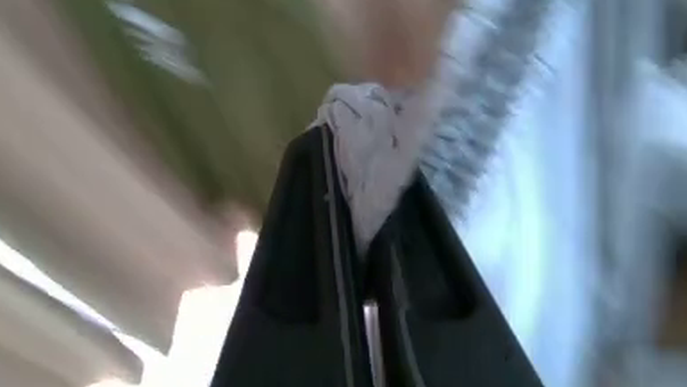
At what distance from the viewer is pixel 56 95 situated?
2.091ft

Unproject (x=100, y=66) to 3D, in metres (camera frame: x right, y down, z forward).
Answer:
(-0.286, -0.150, 0.654)

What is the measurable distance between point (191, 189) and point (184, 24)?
24.9 cm

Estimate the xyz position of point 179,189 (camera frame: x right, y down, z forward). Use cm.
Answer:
(-23.8, -0.6, 81.9)

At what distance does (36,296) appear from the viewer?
749mm

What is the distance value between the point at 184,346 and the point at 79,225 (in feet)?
1.161

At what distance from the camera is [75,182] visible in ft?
2.318

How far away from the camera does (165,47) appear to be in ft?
2.273

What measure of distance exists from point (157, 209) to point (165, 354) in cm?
30.7

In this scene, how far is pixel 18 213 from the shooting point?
0.678 metres

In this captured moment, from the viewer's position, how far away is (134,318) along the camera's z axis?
0.889 m

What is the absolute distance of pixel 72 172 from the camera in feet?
2.285

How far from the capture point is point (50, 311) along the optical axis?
77.5 cm

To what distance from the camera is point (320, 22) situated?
83.6cm

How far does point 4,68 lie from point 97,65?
0.100 metres

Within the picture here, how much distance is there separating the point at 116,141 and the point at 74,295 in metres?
0.239

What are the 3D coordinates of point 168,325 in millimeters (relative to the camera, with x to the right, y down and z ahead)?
(-293, 219, 951)

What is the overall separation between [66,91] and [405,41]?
1.805ft
